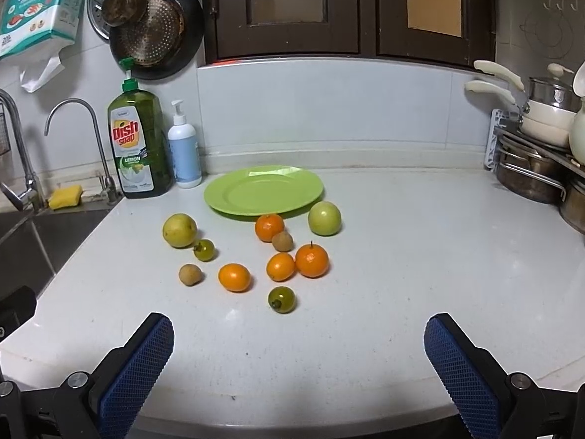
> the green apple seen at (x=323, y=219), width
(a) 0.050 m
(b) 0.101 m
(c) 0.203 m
a
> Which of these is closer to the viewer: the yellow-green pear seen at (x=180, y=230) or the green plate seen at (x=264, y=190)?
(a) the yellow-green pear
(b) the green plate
a
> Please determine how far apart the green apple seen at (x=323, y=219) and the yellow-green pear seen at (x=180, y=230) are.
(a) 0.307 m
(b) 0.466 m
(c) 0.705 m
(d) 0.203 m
d
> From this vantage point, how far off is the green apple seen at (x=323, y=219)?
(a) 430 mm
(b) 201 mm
a
